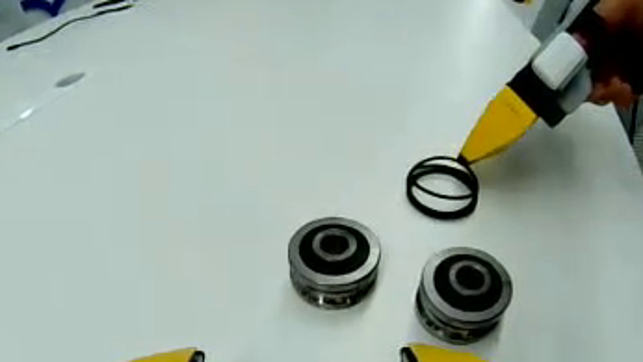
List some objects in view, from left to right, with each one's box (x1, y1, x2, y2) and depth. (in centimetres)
metal bearing wheel: [288, 217, 381, 310], 16.5 cm
black rubber ring: [405, 156, 479, 221], 24.1 cm
metal bearing wheel: [416, 247, 513, 343], 14.6 cm

